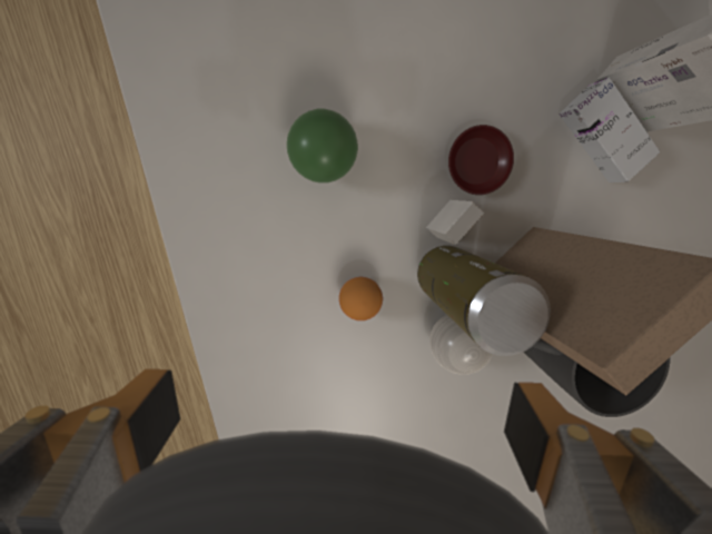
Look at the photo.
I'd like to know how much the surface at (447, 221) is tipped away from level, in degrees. 89 deg.
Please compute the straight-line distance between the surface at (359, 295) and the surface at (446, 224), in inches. 3.7 inches.
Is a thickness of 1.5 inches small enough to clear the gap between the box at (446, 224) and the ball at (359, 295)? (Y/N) Y.
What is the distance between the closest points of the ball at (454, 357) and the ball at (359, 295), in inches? 2.1 inches.
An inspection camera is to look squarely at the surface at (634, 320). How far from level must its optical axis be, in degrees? 0 deg.
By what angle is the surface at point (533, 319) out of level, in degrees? 0 deg.
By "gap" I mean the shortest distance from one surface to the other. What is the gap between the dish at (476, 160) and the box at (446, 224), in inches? 0.4 inches.
